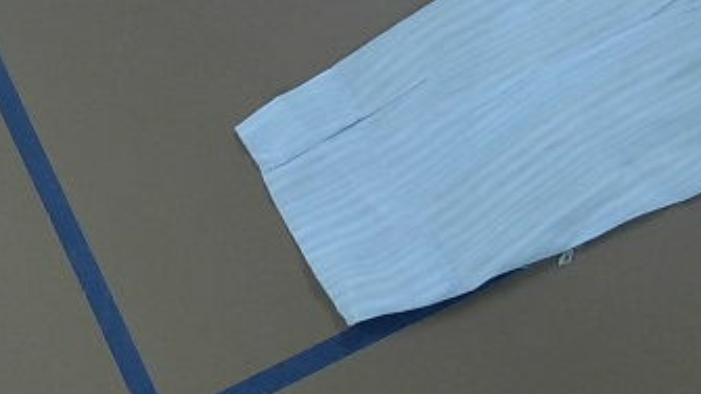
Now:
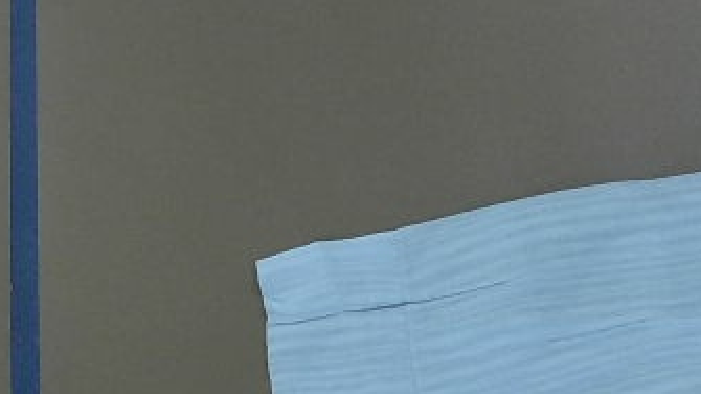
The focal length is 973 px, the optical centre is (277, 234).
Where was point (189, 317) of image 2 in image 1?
[200, 188]
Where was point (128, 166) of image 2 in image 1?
[102, 87]
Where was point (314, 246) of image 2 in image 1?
[276, 100]
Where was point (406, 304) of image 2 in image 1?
[360, 120]
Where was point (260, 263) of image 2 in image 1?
[239, 127]
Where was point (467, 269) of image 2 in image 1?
[395, 78]
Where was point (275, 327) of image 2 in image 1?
[270, 172]
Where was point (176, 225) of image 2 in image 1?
[160, 121]
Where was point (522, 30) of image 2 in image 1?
out of view
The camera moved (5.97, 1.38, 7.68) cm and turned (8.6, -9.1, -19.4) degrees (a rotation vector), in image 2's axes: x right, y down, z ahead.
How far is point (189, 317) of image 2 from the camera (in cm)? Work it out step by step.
Match in image 1: (200, 188)
Lens distortion: small
Corrected for the turn = (200, 188) rotated by (-8.6, 9.1, 19.4) degrees = (347, 335)
Shift in x = 347 - 189 = 158 px
Pixels from centre = 347 - 277 = 70 px
Depth = (focal length × move right - pixels from centre × move ahead) / shift = (973 × 5.97 - 70 × 7.68) / 158 = (5808.81 - 537.6) / 158 = 5271.21 / 158 = 33.4 cm
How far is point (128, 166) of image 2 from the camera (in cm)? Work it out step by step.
Match in image 1: (102, 87)
Lens distortion: small
Corrected for the turn = (102, 87) rotated by (-8.6, 9.1, 19.4) degrees = (290, 210)
Shift in x = 290 - 128 = 162 px
Pixels from centre = 290 - 277 = 13 px
Depth = (focal length × move right - pixels from centre × move ahead) / shift = (973 × 5.97 - 13 × 7.68) / 162 = (5808.81 - 99.84) / 162 = 5708.97 / 162 = 35.2 cm
